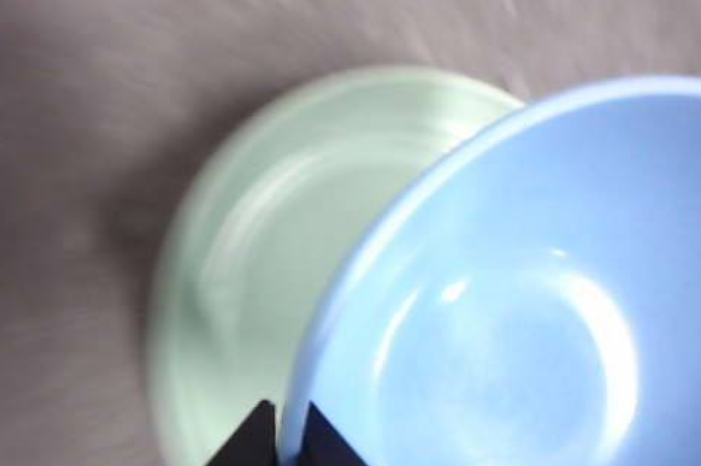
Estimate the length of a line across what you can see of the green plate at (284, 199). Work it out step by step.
Physical span ≈ 15.3 cm
Opposite edges: (151, 399), (416, 68)
Apparent span = √((416 - 151)² + (399 - 68)²) = 424 px
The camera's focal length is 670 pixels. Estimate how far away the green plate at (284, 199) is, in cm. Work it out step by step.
Distance from the camera = focal length · physical span / apparent span = 670 · 15.3 / 424 = 24.2 cm
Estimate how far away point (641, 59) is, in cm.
32.2
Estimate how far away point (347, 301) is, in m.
0.100
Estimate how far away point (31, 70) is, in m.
0.233
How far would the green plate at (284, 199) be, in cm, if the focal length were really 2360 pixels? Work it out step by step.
Distance from the camera = focal length · physical span / apparent span = 2360 · 15.3 / 424 = 85.2 cm
